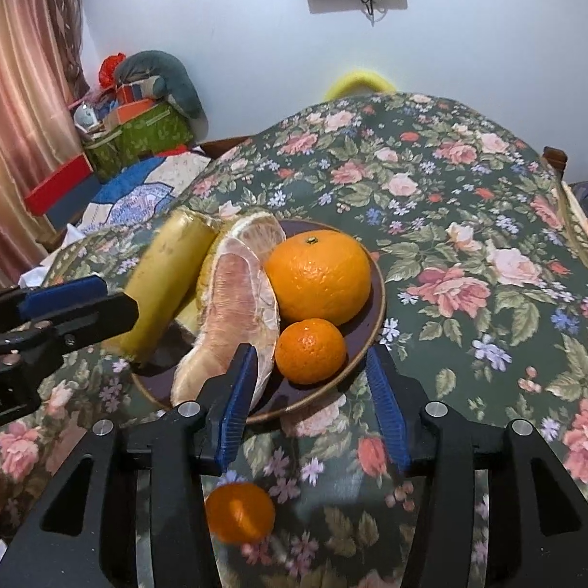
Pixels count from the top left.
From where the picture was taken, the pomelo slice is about 15.3 centimeters away.
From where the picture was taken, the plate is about 18.6 centimeters away.
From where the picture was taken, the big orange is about 16.3 centimeters away.
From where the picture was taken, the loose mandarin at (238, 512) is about 9.8 centimeters away.
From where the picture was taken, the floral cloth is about 23.3 centimeters away.
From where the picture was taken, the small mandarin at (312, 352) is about 14.4 centimeters away.
